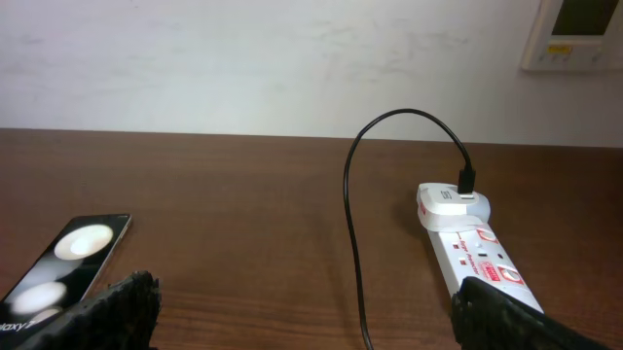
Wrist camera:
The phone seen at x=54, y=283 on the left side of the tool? Yes
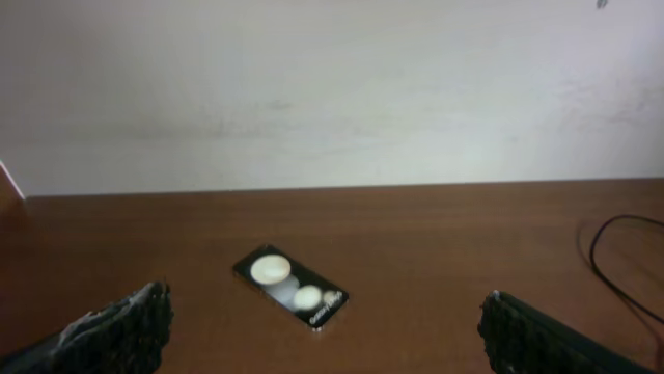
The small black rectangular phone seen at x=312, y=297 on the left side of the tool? Yes
